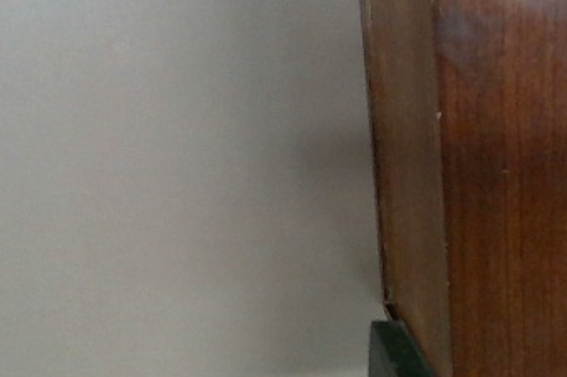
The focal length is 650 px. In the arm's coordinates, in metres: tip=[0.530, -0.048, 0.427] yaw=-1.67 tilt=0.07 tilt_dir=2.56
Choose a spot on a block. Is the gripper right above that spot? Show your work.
Block: pixel (557, 44)
Where the gripper would land: (221, 108)
Gap right in the image ≈ 0.197 m
Gap up in the image ≈ 0.064 m
Image right, in the arm's axes = (cos(yaw), sin(yaw)) = (cos(-1.67), sin(-1.67)) = (-0.099, -0.995)
Image up, in the arm's axes = (-sin(yaw), cos(yaw)) = (0.995, -0.099)
Move = gap right * image right + gap up * image up = 0.197 * (-0.099, -0.995) + 0.064 * (0.995, -0.099) = (0.044, -0.202) m
Target = tip + move = (0.530, -0.048) + (0.044, -0.202) = (0.574, -0.250) m
Length of the move = sqrt(0.044^2 + (-0.202)^2) = 0.207 m
Lined up (within 0.02 m)? 0.207 >= 0.02, so no
